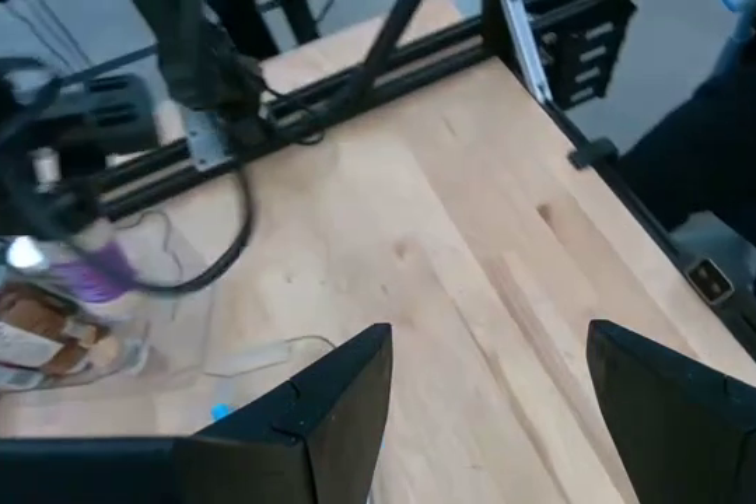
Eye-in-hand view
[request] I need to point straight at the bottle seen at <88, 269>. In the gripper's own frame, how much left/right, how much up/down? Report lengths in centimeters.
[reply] left: 31.4 and down: 8.5
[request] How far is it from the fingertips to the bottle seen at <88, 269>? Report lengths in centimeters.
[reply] 41.6
